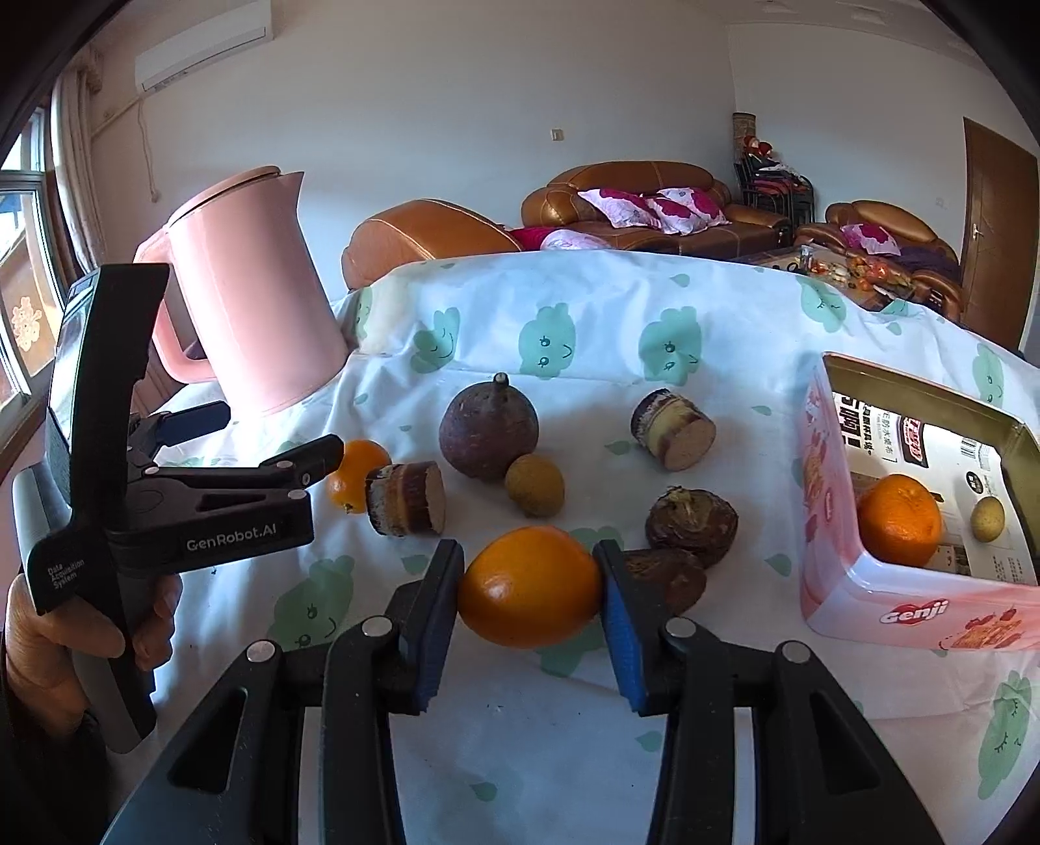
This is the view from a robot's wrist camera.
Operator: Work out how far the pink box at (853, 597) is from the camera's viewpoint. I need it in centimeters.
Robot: Estimated at 9.5cm.
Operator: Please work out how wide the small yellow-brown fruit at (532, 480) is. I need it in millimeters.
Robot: About 26mm, judging by the image.
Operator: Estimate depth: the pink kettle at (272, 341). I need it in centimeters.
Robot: Looks like 28.7cm.
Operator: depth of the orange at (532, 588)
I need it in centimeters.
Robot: Roughly 9.5cm from the viewpoint.
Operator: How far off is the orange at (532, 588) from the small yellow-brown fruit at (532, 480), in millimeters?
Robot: Approximately 85mm.
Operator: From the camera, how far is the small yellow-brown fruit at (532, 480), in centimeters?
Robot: Its depth is about 17.7cm.
